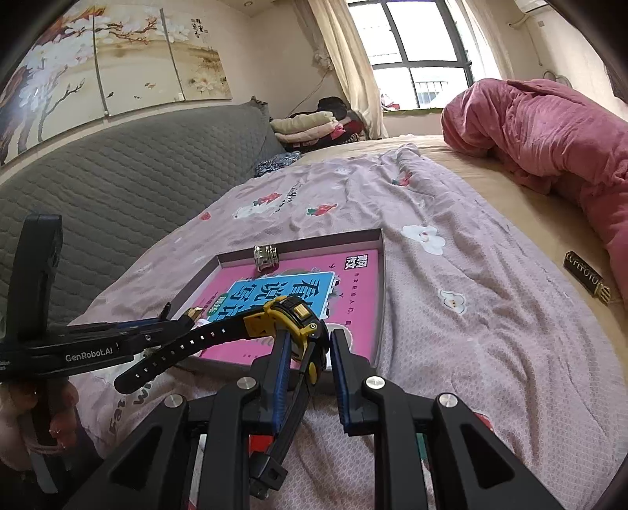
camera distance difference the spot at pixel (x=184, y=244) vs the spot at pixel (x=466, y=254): 0.347 metres
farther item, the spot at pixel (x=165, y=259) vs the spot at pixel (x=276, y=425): the spot at pixel (x=165, y=259)
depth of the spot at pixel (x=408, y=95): 2.449 metres
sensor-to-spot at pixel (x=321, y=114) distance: 1.605 metres
